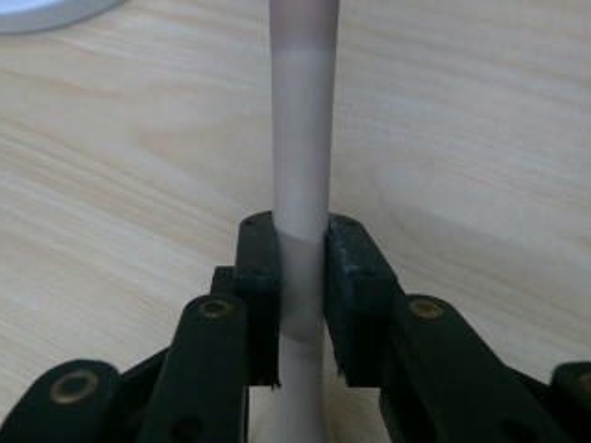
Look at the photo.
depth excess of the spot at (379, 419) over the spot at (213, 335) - 6.1 cm.
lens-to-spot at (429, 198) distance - 13.8 cm.
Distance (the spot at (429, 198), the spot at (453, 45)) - 5.4 cm.
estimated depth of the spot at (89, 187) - 15.1 cm.
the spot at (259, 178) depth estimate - 14.4 cm.
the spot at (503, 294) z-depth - 13.3 cm.
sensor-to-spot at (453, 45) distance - 14.2 cm.
